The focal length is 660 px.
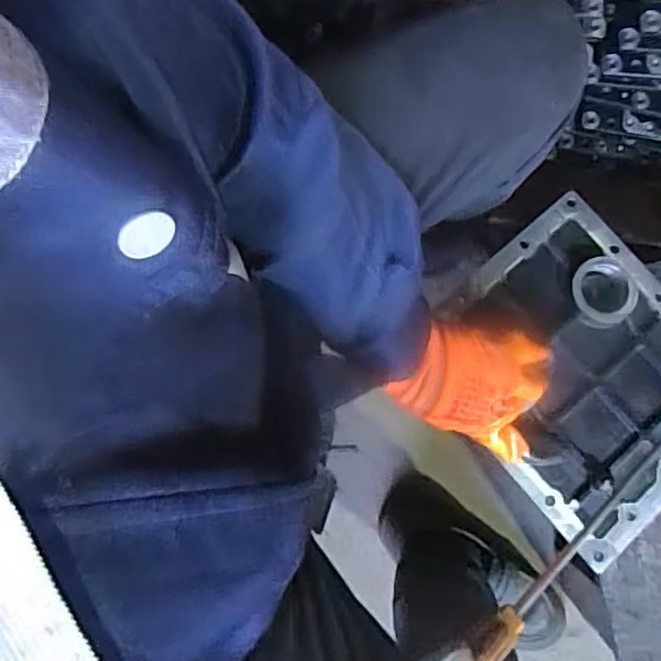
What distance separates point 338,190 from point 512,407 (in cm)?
24.5

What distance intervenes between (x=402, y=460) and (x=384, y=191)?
0.584 metres

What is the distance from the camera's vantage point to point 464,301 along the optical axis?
57.0cm

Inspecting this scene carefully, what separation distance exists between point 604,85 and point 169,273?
0.596m

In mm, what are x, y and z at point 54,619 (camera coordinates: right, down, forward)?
(-61, 65, 171)

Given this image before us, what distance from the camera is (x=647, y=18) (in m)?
0.547

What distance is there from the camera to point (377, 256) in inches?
15.63

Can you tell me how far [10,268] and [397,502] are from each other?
0.783m

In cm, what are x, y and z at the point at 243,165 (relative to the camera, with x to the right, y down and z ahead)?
(-3.6, -7.3, 28.9)

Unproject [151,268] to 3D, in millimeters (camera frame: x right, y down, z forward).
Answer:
(-49, -19, 197)

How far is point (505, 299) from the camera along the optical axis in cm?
56.6

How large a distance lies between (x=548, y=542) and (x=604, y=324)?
0.393m

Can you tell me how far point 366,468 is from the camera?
935 mm

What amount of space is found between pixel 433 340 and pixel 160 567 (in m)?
0.324

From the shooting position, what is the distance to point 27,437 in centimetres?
18.0

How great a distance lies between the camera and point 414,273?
42.8cm

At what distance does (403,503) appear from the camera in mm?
893

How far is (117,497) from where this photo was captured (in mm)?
195
